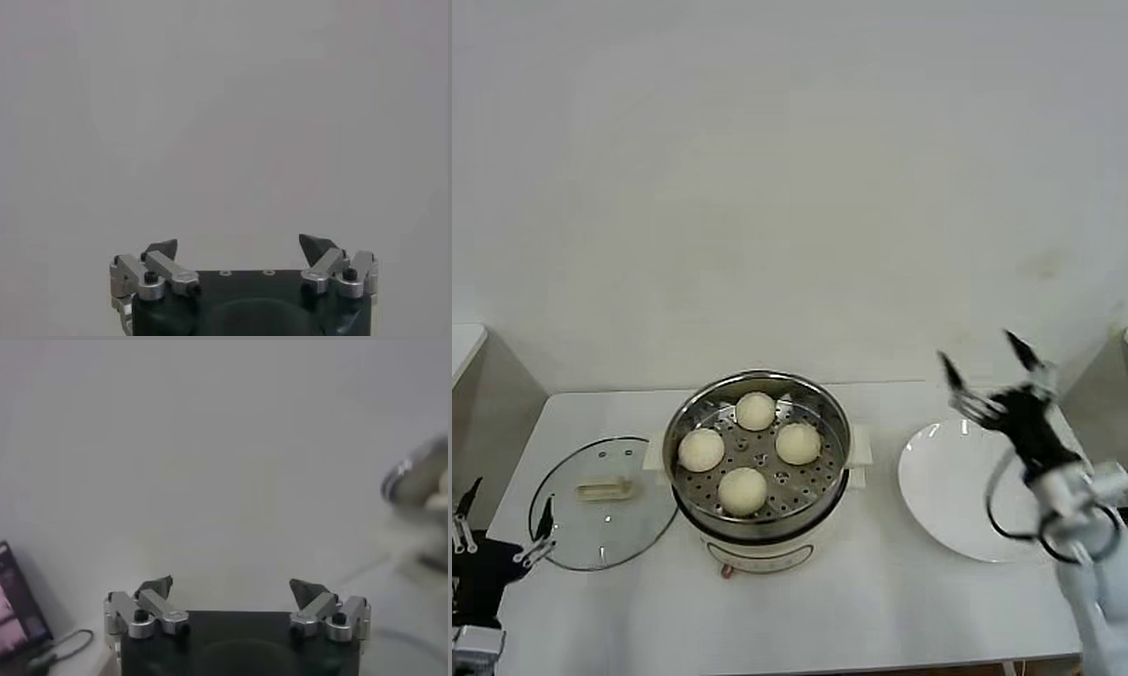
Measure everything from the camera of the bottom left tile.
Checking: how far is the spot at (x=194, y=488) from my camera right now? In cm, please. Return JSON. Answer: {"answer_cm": 66.1}
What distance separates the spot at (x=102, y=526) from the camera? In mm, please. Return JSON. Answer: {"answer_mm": 699}
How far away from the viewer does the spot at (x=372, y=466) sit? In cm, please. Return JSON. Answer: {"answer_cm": 61.3}
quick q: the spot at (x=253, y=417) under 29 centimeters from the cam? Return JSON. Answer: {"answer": false}
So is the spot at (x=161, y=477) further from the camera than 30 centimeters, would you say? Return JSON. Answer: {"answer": true}
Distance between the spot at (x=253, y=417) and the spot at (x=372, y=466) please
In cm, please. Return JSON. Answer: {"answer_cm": 26.1}
